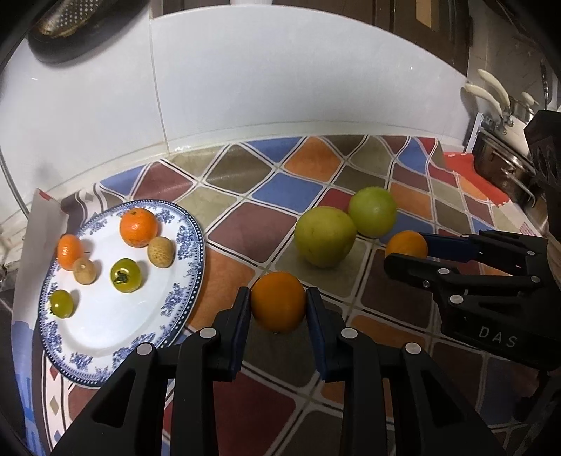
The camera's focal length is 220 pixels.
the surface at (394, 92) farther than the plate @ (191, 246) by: 3.9 in
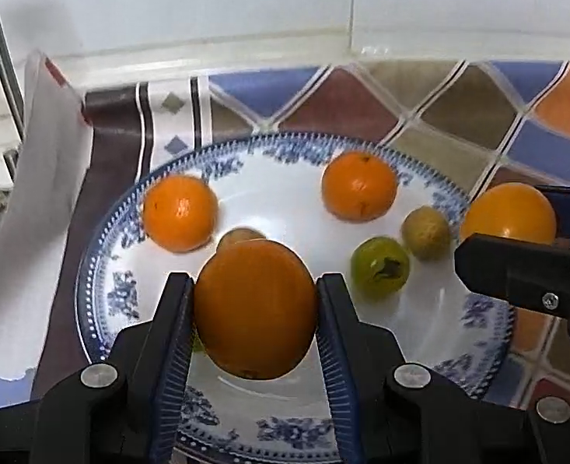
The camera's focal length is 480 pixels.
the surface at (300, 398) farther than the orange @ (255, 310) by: 3.6 in
